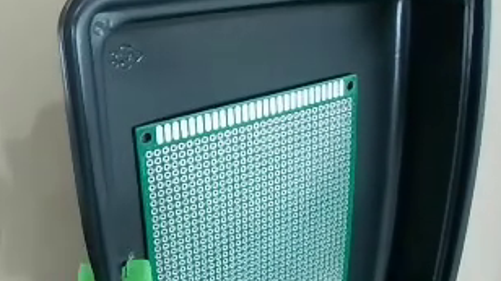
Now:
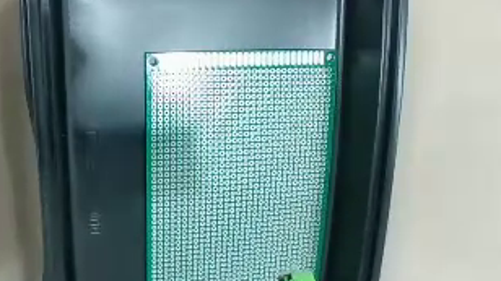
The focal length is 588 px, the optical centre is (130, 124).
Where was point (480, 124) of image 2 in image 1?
out of view
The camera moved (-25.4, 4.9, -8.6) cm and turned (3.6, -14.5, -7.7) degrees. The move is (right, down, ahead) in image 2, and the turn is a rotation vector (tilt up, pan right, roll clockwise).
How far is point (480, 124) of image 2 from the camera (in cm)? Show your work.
Match in image 1: out of view, so can't triangulate
Depth by eye ≈ 25.1 cm
